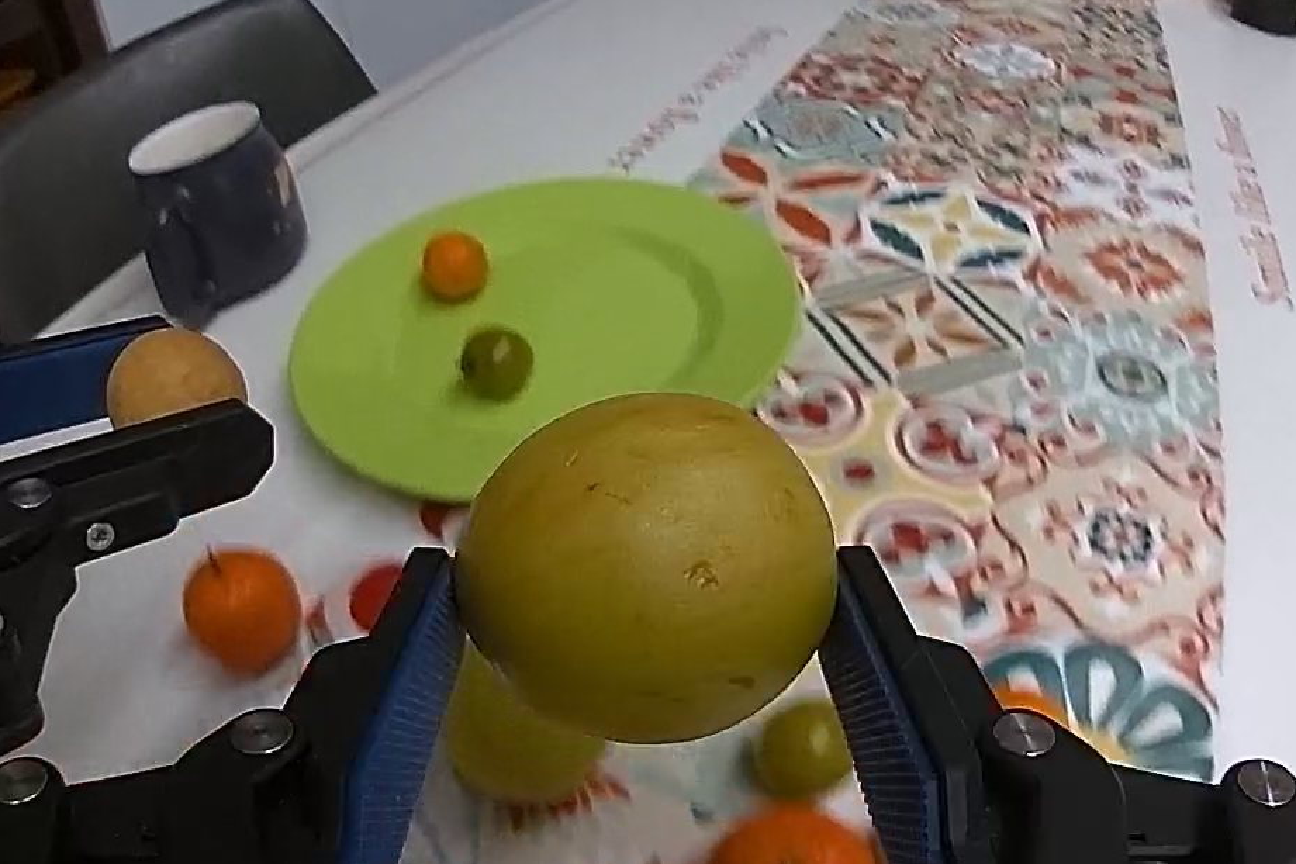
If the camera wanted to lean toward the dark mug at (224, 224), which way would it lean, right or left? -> left
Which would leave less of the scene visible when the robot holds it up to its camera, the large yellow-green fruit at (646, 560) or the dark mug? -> the dark mug
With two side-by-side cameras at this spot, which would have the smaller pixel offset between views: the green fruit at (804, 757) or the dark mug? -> the dark mug
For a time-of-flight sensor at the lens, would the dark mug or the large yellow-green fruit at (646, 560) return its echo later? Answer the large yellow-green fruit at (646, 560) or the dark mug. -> the dark mug
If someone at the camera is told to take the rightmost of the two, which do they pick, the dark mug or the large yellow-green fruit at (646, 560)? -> the large yellow-green fruit
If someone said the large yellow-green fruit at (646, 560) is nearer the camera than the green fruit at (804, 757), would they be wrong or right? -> right
